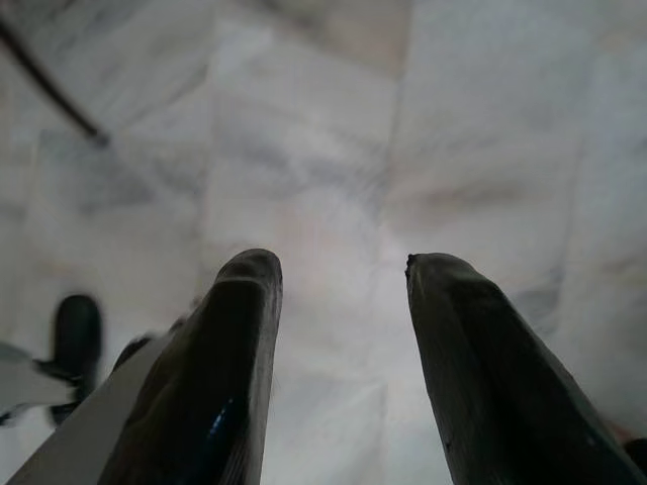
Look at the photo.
| range to point (x=291, y=224) (m) | 0.64 |
| point (x=368, y=127) distance from point (x=339, y=303) (m) | 0.28 |
| depth of point (x=35, y=76) (m) | 0.50 |
| point (x=368, y=127) depth (m) | 0.65 |
| 3D distance between point (x=325, y=154) and point (x=359, y=167) (m) | 0.06 |
| depth of point (x=359, y=167) (m) | 0.65 |
| estimated depth of point (x=362, y=142) (m) | 0.65 |
